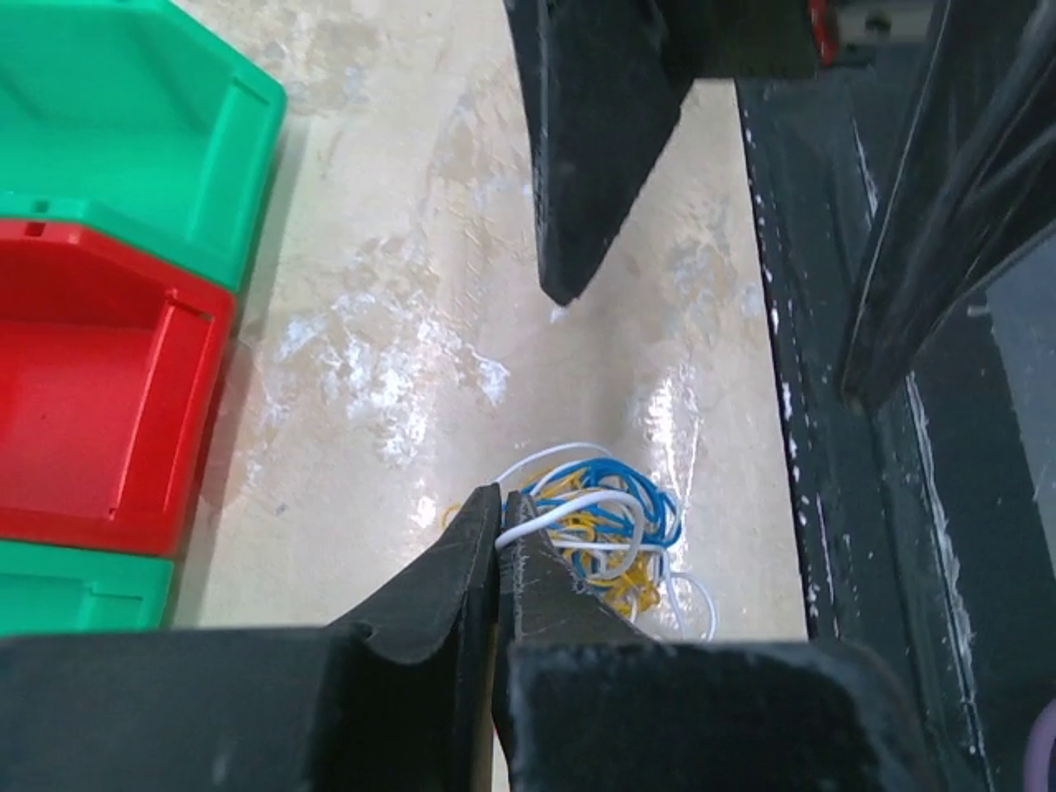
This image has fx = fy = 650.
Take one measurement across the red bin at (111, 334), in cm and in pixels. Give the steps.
Physical size ≈ 12.1 cm
Edge pixels: (88, 546), (119, 242)
Size in the image = √((119 - 88)² + (546 - 242)²) = 306 px
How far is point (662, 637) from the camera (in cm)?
27.9
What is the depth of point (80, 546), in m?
0.236
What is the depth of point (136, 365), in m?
0.311
